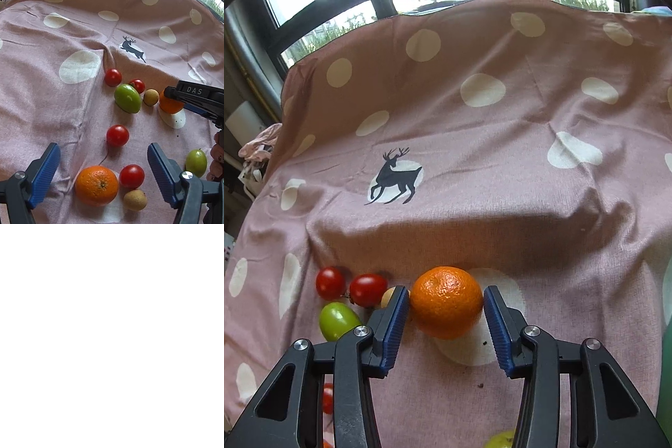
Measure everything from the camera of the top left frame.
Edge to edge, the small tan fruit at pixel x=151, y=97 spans 3 cm.
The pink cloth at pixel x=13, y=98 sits 17 cm from the camera.
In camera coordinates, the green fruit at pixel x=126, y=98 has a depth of 21 cm.
